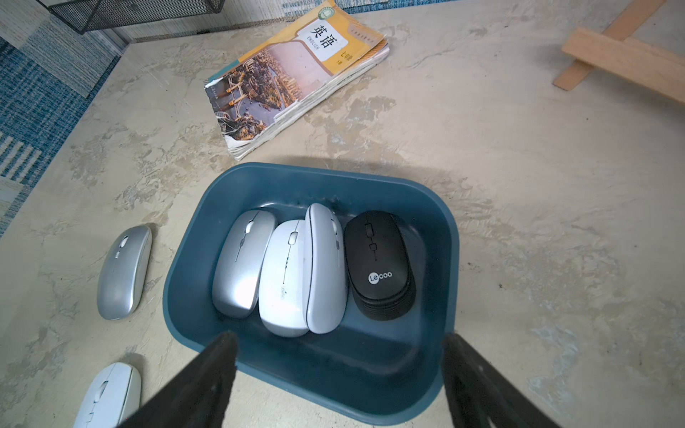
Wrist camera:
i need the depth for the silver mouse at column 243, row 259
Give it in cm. 25.9 centimetres.
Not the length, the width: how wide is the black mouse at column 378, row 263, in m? 0.057 metres.
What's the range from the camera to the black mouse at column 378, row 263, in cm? 21.8 centimetres.
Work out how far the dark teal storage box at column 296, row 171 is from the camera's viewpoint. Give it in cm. 23.7 centimetres.
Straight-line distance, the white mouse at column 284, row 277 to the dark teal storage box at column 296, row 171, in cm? 9.7 centimetres.
